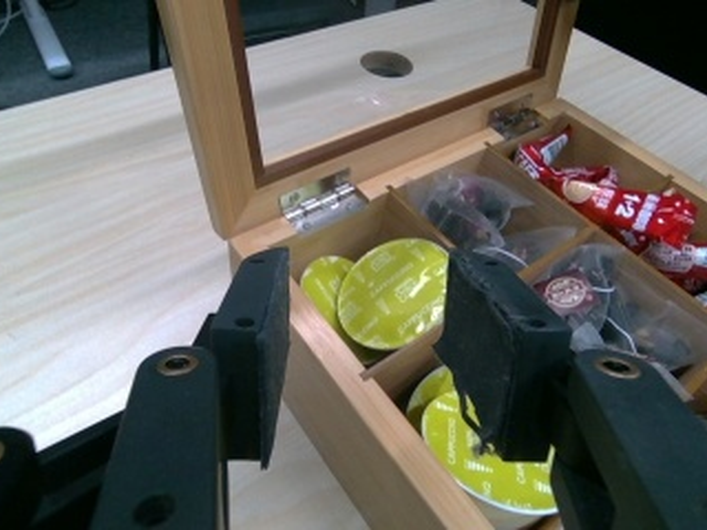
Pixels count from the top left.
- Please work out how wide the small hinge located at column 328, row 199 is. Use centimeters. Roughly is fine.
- Probably around 2 centimeters.
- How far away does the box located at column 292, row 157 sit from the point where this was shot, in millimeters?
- I'd say 208 millimeters.
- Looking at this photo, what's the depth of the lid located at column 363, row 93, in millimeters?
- Maybe 414 millimeters.
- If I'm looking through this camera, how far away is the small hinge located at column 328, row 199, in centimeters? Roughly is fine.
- That's 22 centimeters.
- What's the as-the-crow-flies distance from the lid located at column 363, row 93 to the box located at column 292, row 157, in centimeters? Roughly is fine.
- approx 23 centimeters
